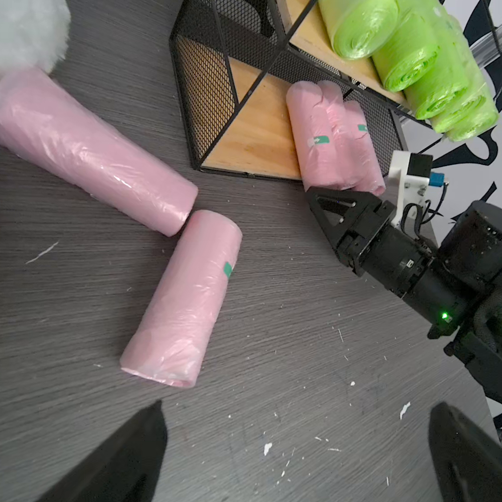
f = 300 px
The remaining forward travel before the fingers are even with the pink roll located at (186, 296) is 130 mm.
Laterally, the pink roll located at (186, 296) lies away from the gripper tips by 81 mm left.
